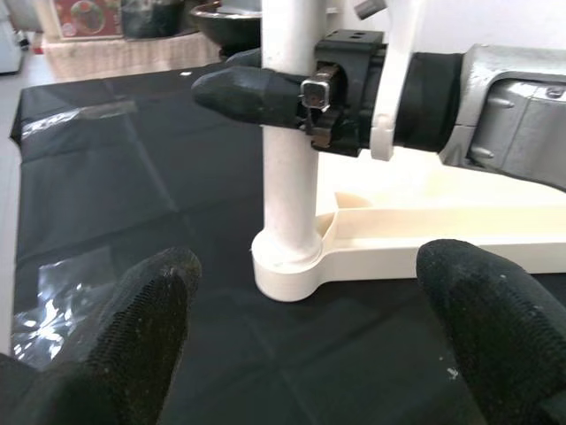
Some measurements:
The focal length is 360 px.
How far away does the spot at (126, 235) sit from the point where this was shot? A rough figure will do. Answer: 346 mm.
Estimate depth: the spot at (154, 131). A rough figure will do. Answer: 525 mm.
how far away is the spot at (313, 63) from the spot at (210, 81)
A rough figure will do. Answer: 61 mm.
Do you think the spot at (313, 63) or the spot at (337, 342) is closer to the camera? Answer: The spot at (313, 63).
